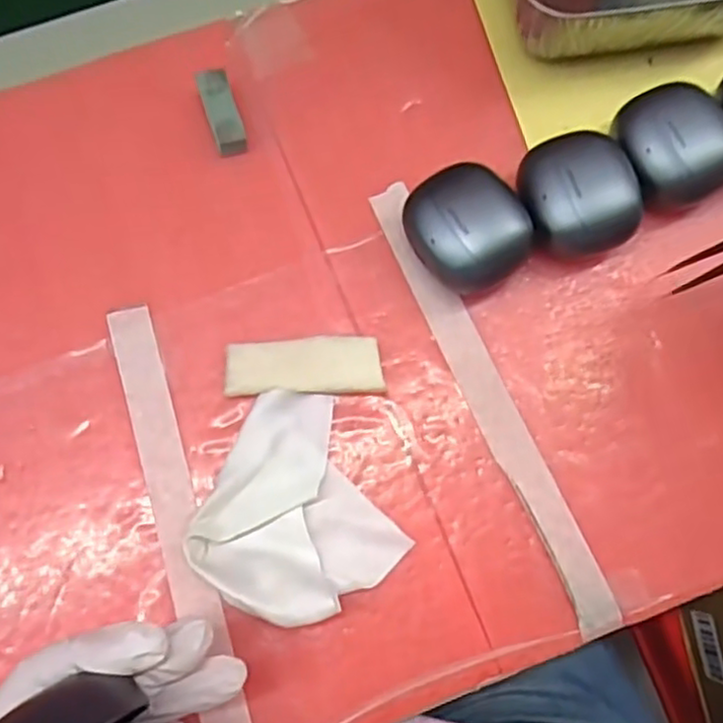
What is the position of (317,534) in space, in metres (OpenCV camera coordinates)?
(-0.019, 0.074, 0.290)

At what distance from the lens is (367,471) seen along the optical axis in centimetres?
30.1

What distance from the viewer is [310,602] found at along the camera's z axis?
26.6cm

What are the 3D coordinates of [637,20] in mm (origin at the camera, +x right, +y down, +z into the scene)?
(126, -155, 314)

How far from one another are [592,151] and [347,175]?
114 millimetres

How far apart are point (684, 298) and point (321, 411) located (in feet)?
0.576

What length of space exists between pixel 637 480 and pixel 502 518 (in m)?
0.063

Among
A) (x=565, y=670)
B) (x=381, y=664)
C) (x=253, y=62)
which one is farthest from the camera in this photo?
(x=565, y=670)

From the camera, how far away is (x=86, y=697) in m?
0.222

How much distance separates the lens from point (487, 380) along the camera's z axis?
31.1cm

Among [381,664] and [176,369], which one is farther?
[176,369]

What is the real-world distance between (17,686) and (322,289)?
19.7cm

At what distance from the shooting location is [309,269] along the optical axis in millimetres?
325

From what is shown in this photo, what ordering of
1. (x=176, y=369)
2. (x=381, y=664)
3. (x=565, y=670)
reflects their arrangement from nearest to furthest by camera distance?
(x=381, y=664) < (x=176, y=369) < (x=565, y=670)

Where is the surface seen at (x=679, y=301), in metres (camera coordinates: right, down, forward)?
(0.147, -0.028, 0.318)

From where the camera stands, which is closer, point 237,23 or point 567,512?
point 567,512

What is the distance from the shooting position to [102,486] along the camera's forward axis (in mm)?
297

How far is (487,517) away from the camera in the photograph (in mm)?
297

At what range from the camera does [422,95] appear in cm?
34.6

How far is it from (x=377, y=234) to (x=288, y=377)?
0.083 m

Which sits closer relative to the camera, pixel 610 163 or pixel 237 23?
pixel 610 163

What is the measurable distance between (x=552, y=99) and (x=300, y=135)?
0.127 m

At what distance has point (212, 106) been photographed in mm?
329
